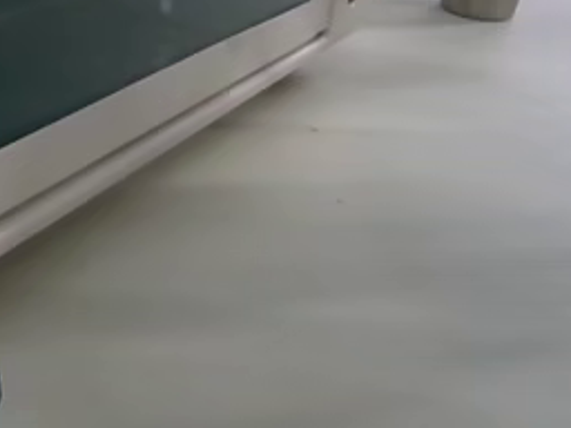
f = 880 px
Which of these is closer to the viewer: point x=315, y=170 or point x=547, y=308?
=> Point x=547, y=308.
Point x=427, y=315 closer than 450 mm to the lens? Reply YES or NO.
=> YES.
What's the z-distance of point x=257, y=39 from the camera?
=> ~334 mm.
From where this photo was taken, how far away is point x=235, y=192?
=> ~317 mm.
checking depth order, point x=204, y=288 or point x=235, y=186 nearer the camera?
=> Point x=204, y=288.
